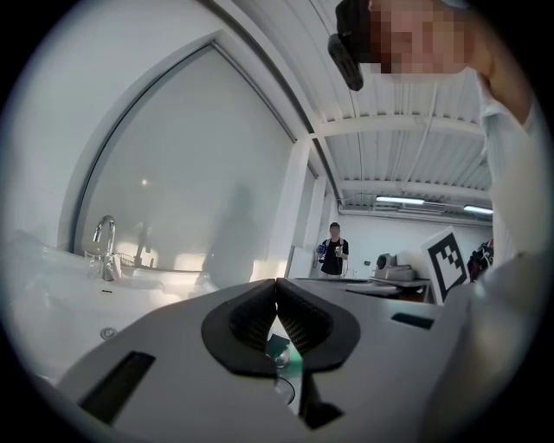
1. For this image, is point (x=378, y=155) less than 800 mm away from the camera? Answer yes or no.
no
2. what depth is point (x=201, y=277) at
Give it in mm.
616 mm.
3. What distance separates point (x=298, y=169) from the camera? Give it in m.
1.525 m.
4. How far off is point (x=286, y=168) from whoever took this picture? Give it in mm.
It's 1566 mm away.
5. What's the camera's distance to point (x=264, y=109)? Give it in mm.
Approximately 1118 mm.
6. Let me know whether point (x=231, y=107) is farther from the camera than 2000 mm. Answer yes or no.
no
